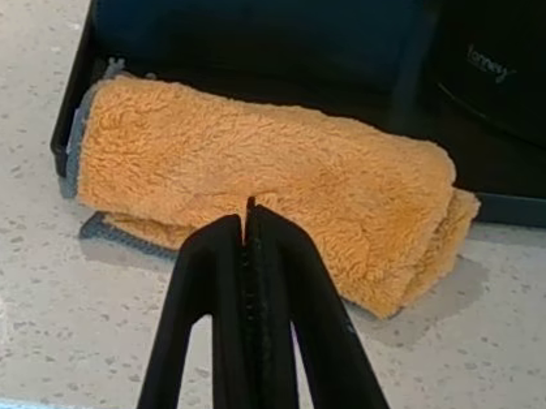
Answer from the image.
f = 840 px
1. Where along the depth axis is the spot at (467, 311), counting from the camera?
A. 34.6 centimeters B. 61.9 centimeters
A. 34.6 centimeters
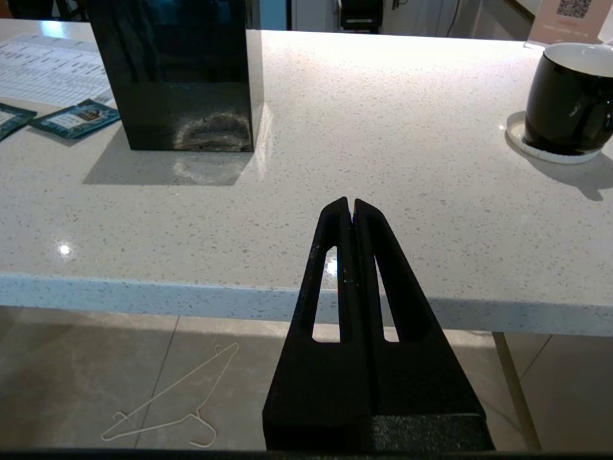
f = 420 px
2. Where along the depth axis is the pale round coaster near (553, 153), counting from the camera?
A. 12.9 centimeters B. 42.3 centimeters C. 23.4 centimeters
B. 42.3 centimeters
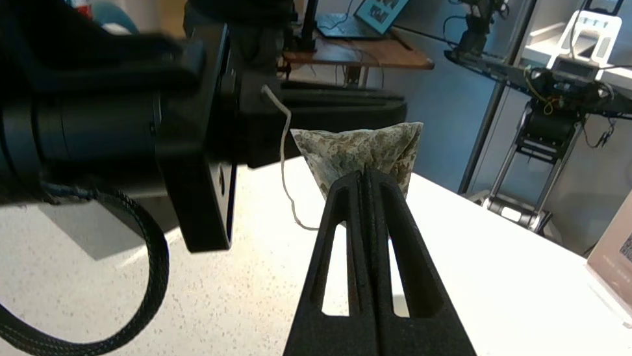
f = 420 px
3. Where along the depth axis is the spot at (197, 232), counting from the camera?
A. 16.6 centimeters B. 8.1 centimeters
A. 16.6 centimeters
